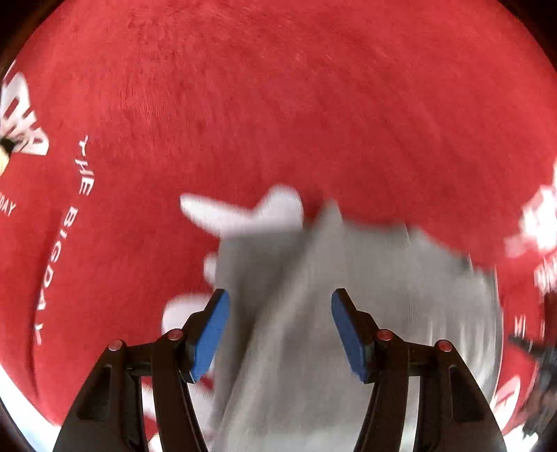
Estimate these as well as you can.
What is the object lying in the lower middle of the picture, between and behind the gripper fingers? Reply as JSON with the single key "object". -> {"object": "folded or bunched cloth"}
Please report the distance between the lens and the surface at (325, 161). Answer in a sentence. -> The photo places the surface at (325, 161) at a depth of 19.4 cm.
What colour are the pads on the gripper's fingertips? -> Light blue
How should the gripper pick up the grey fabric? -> Pinch a raised fold, then lift gently
